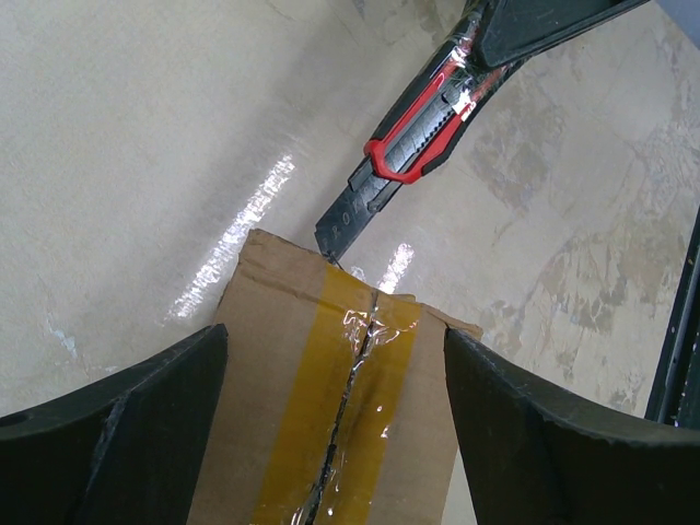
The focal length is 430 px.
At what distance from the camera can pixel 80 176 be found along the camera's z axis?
0.866ft

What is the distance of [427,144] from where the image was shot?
0.194 metres

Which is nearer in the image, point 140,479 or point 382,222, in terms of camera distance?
point 140,479

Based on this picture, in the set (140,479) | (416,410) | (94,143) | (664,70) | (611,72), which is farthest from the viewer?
(664,70)

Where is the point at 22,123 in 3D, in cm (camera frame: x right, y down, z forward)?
(-20.3, -8.7, 25.6)

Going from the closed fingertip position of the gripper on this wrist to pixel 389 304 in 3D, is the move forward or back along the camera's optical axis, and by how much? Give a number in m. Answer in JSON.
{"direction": "forward", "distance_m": 0.029}

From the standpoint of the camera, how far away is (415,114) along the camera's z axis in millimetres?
190

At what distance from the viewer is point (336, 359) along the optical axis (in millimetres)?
164

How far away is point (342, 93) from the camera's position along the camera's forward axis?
34.4 centimetres

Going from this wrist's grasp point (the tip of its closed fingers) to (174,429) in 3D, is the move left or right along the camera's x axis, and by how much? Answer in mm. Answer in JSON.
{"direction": "left", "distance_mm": 37}

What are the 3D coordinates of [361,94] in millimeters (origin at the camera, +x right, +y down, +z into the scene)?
(4, -142, 351)

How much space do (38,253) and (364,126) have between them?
243 mm

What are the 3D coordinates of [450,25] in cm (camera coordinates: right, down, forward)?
(8.8, -22.7, 40.0)

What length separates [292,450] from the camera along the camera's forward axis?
15.4cm

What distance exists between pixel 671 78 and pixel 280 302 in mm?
618

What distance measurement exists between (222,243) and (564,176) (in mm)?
343

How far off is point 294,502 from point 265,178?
22.0 cm

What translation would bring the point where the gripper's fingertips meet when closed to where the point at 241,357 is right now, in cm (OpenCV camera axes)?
(-3.3, 0.8, 0.4)

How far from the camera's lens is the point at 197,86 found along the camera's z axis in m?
0.300

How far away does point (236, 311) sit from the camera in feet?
0.503

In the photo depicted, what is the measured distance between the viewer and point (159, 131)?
0.286 meters

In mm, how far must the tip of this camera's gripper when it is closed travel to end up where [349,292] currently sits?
27

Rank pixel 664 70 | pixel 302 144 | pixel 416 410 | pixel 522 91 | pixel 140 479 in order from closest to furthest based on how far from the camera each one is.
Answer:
pixel 140 479
pixel 416 410
pixel 302 144
pixel 522 91
pixel 664 70

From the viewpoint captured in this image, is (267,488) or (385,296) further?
(385,296)

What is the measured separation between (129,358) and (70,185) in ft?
0.371

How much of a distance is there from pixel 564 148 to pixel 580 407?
1.386 ft
